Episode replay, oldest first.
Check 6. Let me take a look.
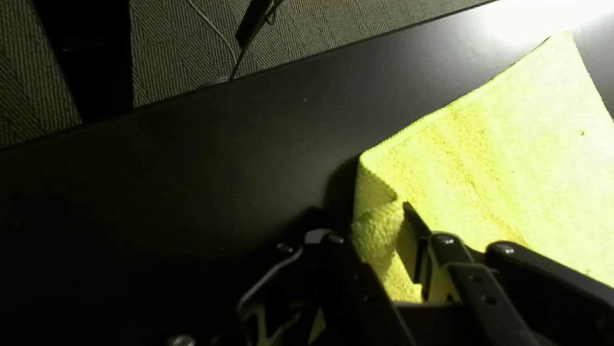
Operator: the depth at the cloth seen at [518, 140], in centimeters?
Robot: The camera is 24.6 centimeters from the cloth seen at [518, 140].
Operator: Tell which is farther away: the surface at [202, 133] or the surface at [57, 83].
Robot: The surface at [57, 83], it's more distant.
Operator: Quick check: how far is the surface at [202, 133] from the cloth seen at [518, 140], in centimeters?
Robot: That's roughly 21.3 centimeters.
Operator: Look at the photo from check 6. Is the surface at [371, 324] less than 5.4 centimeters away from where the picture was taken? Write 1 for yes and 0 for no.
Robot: 0
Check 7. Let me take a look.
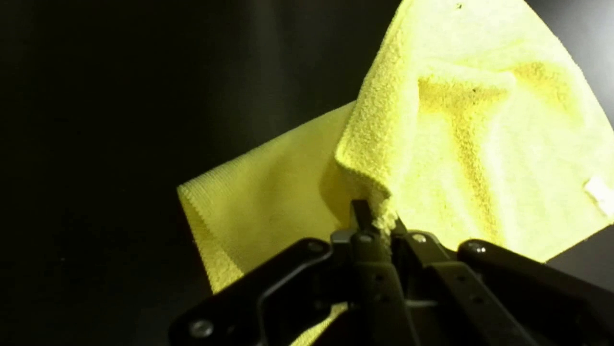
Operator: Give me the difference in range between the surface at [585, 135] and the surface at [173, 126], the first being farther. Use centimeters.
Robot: About 6.5 centimeters further away.
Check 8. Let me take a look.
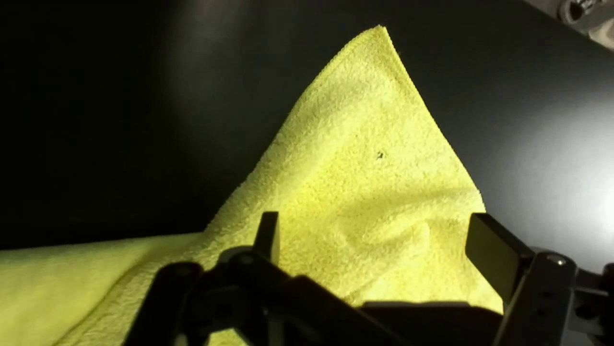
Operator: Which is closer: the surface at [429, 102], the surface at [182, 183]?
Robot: The surface at [182, 183], it seems.
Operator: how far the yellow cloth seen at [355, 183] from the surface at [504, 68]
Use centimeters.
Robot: That's roughly 18.0 centimeters.
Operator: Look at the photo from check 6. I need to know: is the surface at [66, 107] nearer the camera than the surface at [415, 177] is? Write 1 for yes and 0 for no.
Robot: 0
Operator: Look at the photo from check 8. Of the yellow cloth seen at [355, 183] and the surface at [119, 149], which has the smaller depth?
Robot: It's the surface at [119, 149].
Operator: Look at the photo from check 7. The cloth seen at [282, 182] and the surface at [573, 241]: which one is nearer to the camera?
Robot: That would be the cloth seen at [282, 182].
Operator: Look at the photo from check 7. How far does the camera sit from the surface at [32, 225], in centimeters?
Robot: That's 20.1 centimeters.
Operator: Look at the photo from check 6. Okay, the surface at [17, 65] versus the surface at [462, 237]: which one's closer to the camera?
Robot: The closer one is the surface at [462, 237].
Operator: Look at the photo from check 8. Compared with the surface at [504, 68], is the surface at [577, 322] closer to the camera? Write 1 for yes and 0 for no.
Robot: 1
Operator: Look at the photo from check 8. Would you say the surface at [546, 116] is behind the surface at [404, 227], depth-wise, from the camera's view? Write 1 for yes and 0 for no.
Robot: 1
